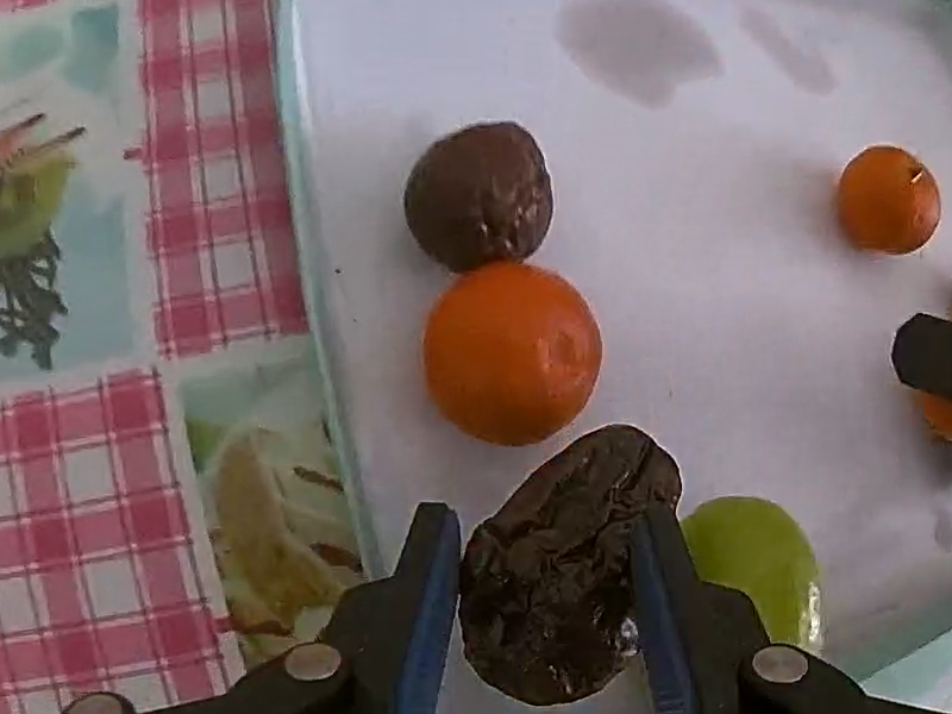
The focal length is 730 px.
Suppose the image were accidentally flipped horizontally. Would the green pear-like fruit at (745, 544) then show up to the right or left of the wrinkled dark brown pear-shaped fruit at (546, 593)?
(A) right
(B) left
B
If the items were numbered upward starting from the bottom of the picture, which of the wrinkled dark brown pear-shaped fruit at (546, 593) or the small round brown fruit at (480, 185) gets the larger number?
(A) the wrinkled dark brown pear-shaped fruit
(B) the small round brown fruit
B
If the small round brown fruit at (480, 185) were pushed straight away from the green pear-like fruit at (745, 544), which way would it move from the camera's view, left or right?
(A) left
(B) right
A
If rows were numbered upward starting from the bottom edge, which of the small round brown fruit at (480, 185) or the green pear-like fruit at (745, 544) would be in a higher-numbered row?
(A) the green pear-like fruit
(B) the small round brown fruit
B
